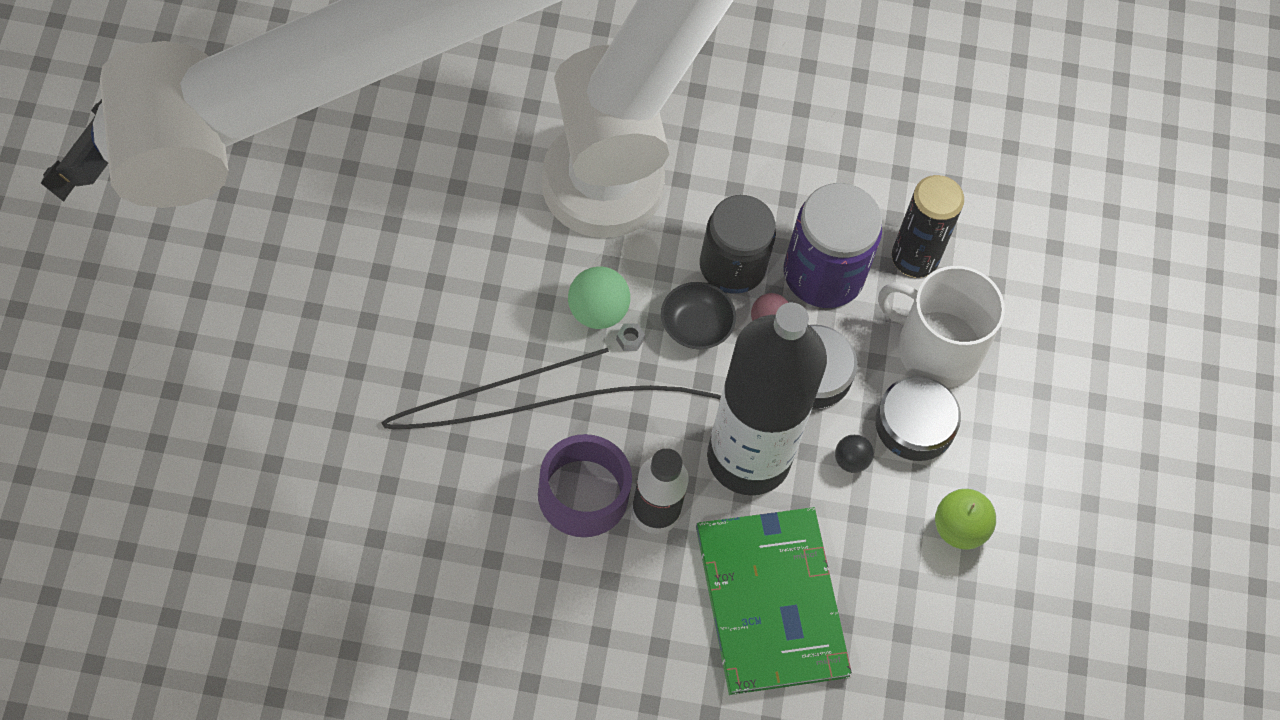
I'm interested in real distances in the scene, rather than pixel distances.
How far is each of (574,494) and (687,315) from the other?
23.8 cm

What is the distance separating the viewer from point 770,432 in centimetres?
211.7

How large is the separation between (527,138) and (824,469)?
497mm

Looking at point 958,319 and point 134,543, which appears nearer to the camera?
point 134,543

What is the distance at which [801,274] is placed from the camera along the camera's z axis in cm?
231.6

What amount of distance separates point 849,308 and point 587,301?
0.29 meters

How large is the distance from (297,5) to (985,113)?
0.78 m

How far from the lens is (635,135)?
221.4cm

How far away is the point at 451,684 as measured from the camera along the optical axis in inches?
84.30

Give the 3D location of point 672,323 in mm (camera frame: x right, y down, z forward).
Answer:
(34, -38, 2328)

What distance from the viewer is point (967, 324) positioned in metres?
2.36

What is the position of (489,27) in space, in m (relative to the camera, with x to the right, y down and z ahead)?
(-0.132, -0.292, 1.936)

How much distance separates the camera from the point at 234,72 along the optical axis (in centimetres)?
190.7

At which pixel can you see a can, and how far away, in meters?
(918,418), 2.271 meters

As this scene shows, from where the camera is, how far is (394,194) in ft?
7.80

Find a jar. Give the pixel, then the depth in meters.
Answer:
(738, 244), 2.275 meters

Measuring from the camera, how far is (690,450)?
2273mm

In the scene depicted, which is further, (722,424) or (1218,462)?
(1218,462)
